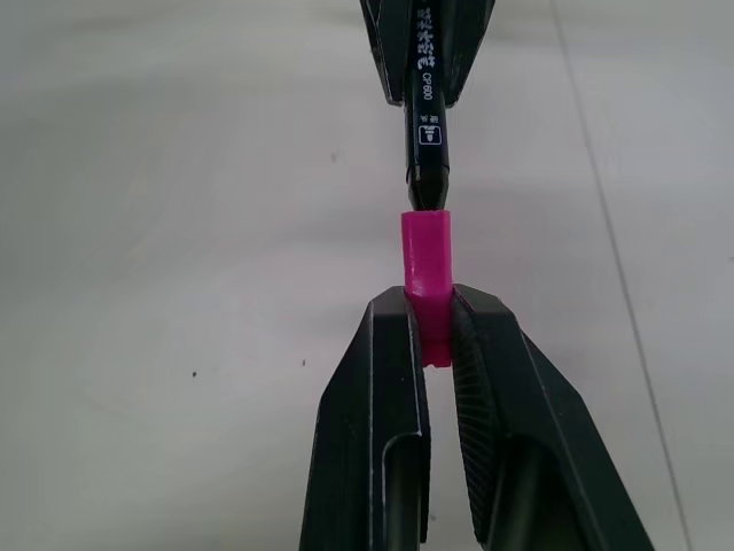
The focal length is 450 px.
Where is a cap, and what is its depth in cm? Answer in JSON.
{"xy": [426, 277], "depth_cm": 9.5}
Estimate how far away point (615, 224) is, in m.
0.287
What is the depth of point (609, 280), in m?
0.271
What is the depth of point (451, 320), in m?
0.094
